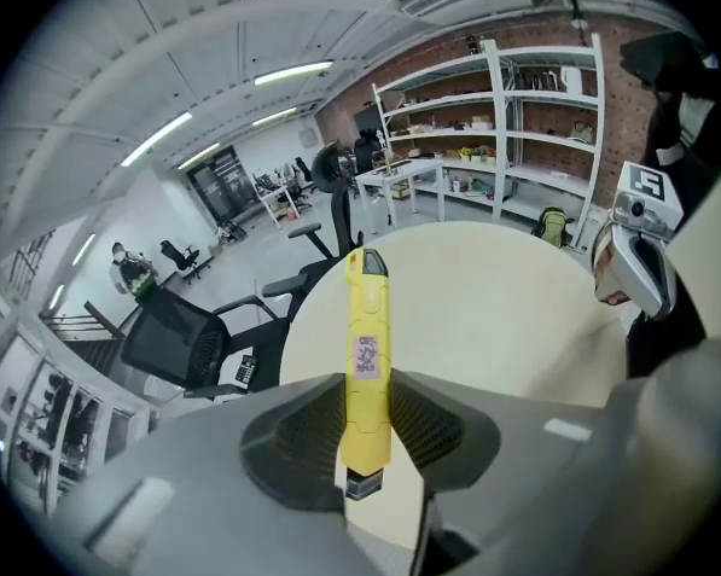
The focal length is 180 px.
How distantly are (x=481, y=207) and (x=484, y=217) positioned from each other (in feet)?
1.071

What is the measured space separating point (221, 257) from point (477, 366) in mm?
5145

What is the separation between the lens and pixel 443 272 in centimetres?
55.9

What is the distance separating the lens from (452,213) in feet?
7.371

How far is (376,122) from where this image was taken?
297.5 cm

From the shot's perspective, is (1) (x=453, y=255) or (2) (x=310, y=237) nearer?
(1) (x=453, y=255)

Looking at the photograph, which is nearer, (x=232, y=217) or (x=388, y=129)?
(x=388, y=129)

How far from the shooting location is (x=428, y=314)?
0.476 meters

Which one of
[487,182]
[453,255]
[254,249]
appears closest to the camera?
[453,255]

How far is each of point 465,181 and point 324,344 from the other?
302.4cm

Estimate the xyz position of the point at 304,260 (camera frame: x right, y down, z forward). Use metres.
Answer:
(-0.830, -0.413, 2.633)

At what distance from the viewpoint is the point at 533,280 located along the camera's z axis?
42.3 centimetres

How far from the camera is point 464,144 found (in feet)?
6.713

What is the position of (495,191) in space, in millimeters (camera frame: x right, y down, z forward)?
(1611, -1148, 1697)

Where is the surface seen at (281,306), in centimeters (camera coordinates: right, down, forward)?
(-92.2, 21.6, 204.3)

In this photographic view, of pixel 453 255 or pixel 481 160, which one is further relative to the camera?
pixel 481 160

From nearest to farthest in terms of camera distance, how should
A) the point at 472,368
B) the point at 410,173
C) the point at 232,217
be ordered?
1. the point at 472,368
2. the point at 410,173
3. the point at 232,217

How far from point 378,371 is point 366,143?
4529 mm

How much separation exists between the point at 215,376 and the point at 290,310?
24.26 inches

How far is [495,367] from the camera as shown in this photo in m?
0.332

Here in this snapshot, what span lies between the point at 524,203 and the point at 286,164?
15.192 ft

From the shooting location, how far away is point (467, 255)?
1.882ft

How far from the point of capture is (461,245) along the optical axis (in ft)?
2.022
